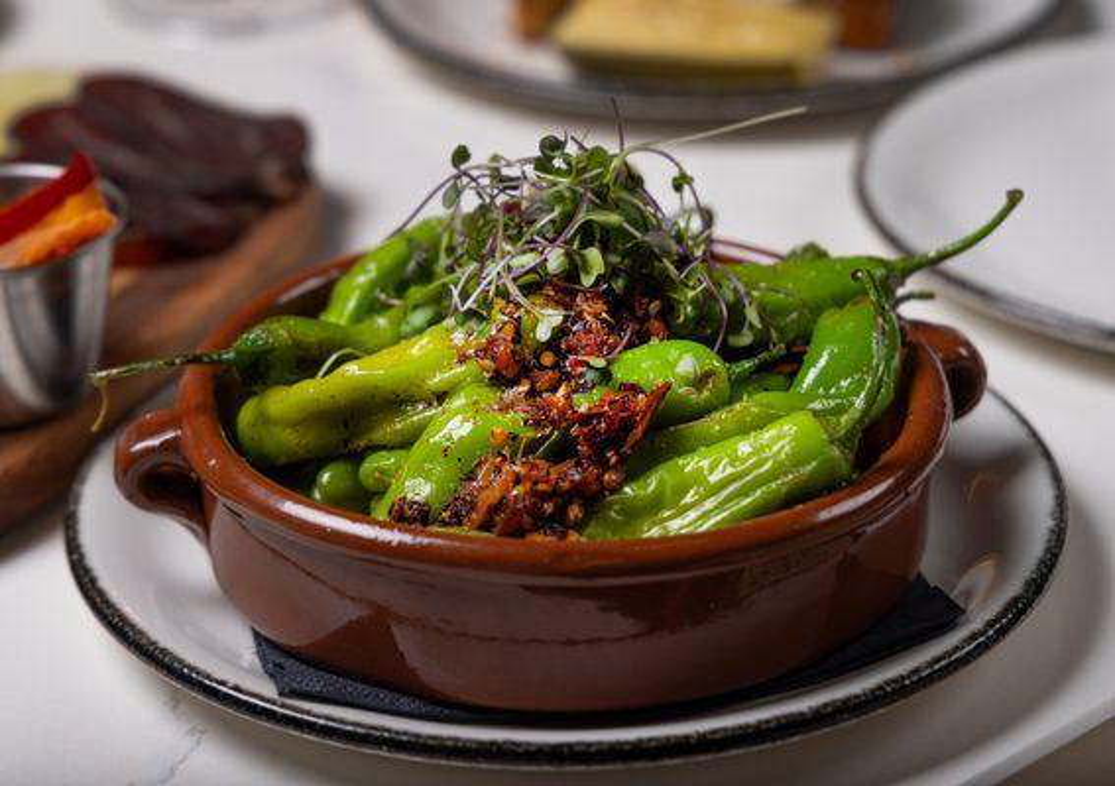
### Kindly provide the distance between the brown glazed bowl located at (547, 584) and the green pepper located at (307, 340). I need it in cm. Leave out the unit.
9.6

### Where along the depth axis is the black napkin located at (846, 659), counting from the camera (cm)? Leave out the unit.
48.5

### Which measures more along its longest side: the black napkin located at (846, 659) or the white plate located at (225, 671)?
white plate

